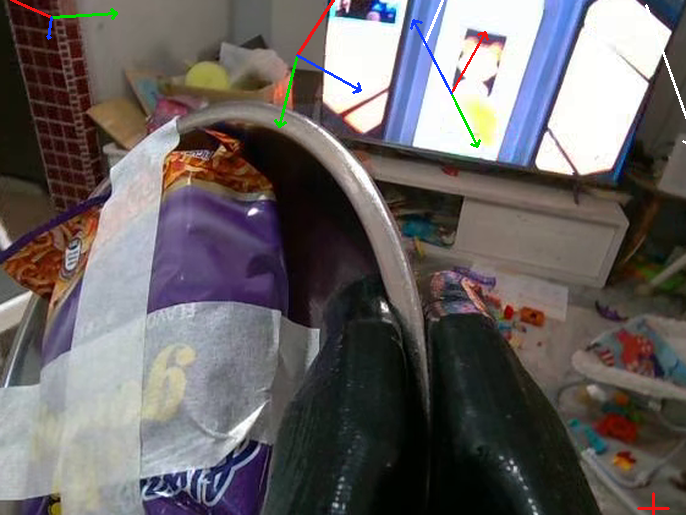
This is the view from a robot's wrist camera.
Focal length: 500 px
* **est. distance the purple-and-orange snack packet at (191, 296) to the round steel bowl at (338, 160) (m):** 0.04
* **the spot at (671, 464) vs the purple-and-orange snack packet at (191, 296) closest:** purple-and-orange snack packet at (191, 296)
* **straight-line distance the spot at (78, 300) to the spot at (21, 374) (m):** 0.06
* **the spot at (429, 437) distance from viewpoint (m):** 0.07
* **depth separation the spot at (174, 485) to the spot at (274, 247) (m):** 0.03
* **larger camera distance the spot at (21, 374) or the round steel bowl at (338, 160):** spot at (21, 374)
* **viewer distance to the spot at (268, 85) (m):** 1.47
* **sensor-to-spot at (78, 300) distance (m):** 0.13
